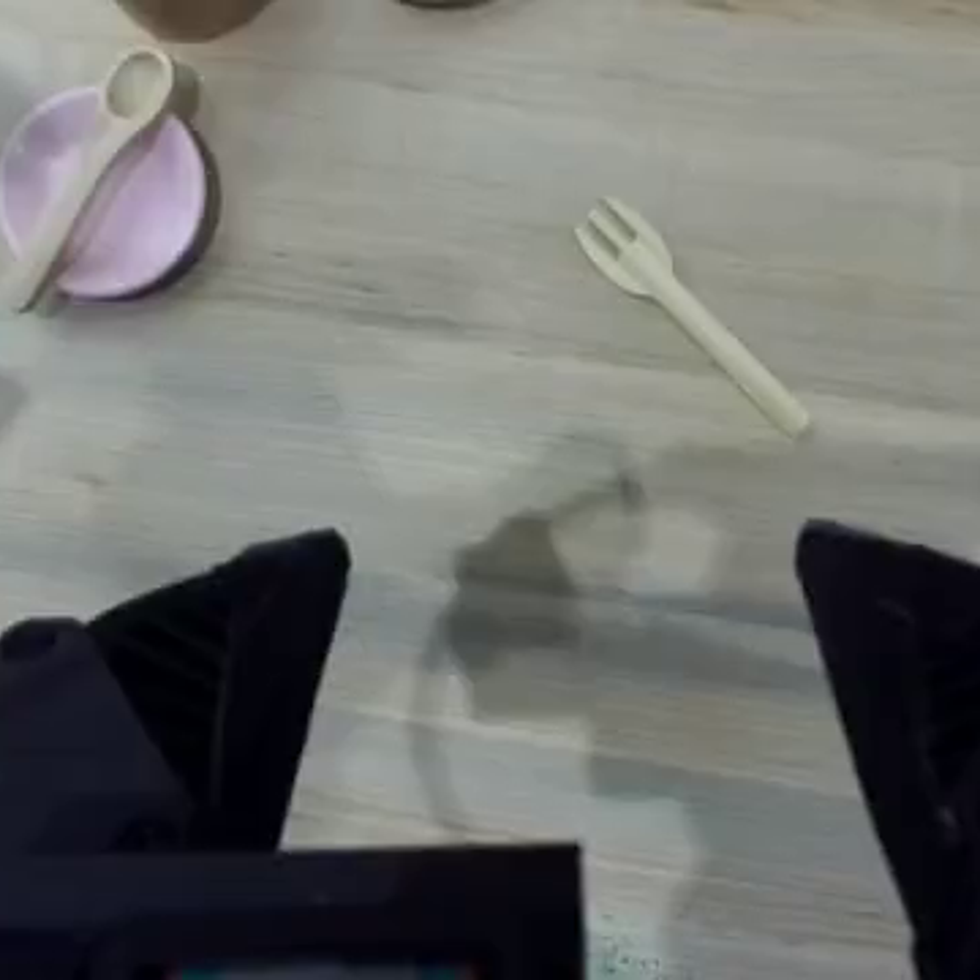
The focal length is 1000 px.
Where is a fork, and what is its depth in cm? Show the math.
Pixel: (622, 243)
Endpoints: (590, 213), (805, 428)
Apparent span = √((805 − 590)² + (428 − 213)²) = 304 px
True span ≈ 11.2 cm
Distance from the camera = focal length × true span ÷ apparent span = 1000 × 11.2 ÷ 304 = 36.8 cm
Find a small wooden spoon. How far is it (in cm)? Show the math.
Pixel: (137, 85)
Endpoints: (1, 299), (164, 54)
Apparent span = √((164 − 1)² + (299 − 54)²) = 294 px
True span ≈ 11.1 cm
Distance from the camera = focal length × true span ÷ apparent span = 1000 × 11.1 ÷ 294 = 37.8 cm
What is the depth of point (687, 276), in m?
0.370
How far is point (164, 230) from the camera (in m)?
0.371
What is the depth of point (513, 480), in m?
0.372
